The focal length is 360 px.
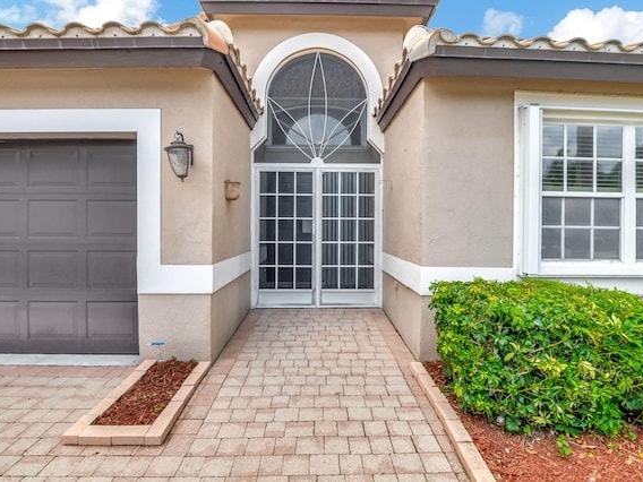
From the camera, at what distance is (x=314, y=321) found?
21.4 ft

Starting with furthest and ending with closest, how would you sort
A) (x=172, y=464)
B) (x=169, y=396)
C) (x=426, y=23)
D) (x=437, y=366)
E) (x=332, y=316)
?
(x=426, y=23)
(x=332, y=316)
(x=437, y=366)
(x=169, y=396)
(x=172, y=464)

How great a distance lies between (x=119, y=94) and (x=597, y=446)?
6.30 metres

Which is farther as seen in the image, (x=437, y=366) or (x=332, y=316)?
(x=332, y=316)

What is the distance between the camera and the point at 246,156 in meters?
6.88

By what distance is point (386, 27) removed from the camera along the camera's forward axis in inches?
306

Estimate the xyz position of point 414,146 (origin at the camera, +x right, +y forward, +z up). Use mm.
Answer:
(1301, 5008, 1317)

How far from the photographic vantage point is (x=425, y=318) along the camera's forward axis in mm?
4719

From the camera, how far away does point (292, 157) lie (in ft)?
24.8

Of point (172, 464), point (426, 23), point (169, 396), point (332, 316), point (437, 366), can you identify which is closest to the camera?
point (172, 464)

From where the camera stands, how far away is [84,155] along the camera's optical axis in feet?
16.3

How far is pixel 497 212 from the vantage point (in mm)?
4742

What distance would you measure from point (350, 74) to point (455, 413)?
22.4ft

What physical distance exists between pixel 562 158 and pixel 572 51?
131cm

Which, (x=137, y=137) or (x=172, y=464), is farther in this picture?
(x=137, y=137)

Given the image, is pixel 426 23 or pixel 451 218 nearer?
pixel 451 218

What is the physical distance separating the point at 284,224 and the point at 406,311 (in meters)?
3.32

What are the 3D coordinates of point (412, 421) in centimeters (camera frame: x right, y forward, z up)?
(88, 346, -174)

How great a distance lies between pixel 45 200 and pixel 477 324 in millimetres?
5701

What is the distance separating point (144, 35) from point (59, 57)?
110cm

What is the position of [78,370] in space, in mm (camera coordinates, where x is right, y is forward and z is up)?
(-3074, 4537, -1641)

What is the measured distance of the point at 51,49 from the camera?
427cm

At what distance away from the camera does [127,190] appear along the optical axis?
16.2ft
